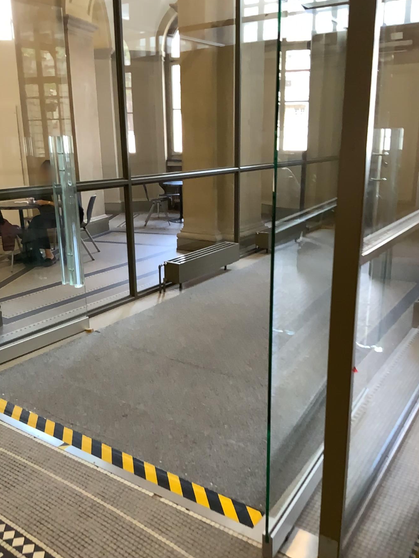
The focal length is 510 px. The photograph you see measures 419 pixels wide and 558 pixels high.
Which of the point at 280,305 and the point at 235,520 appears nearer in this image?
the point at 235,520

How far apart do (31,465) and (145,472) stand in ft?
1.84

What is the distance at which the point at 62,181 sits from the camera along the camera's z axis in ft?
12.5

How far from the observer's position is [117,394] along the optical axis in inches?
122

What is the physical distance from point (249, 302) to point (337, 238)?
3.26m

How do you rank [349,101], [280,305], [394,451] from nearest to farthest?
[349,101] → [394,451] → [280,305]

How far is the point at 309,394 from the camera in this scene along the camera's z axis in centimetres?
308

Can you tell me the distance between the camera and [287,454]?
250 cm

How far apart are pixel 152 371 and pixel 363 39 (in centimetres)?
251

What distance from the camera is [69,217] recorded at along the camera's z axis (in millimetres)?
3850

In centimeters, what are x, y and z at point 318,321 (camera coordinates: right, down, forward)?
(92, 36, 429)

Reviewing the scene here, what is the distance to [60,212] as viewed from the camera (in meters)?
3.84

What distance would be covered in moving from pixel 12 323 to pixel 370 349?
290cm

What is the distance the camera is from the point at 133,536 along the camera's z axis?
1977mm

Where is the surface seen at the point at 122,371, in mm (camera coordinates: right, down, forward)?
(-590, 622, 3400)

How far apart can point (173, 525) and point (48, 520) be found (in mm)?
519

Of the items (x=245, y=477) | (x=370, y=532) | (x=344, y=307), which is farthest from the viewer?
(x=245, y=477)

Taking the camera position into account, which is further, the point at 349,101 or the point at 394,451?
the point at 394,451

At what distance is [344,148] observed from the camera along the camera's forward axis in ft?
4.77

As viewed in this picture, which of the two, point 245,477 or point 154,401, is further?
point 154,401

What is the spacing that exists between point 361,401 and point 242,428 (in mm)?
761

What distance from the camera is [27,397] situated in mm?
3074

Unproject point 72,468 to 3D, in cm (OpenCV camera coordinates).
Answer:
(-65, 90, 240)
